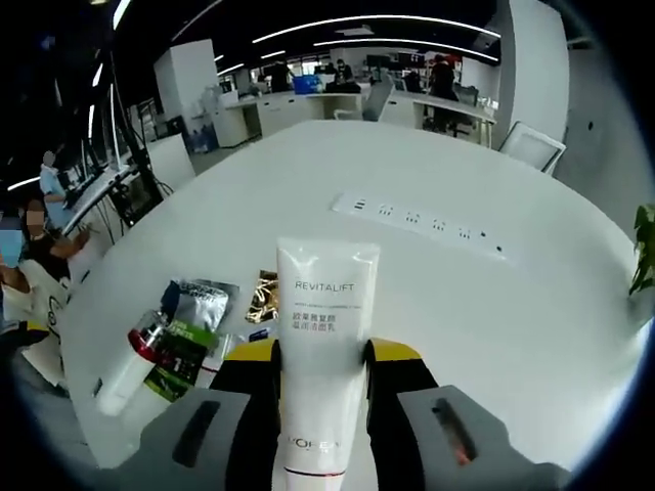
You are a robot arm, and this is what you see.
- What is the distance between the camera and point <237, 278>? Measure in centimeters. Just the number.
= 25
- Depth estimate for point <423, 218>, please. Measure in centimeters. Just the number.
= 30
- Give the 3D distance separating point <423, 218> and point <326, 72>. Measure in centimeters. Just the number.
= 578
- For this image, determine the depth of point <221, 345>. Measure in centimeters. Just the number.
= 17
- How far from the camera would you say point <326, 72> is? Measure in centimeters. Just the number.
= 414
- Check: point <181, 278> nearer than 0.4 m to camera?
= Yes
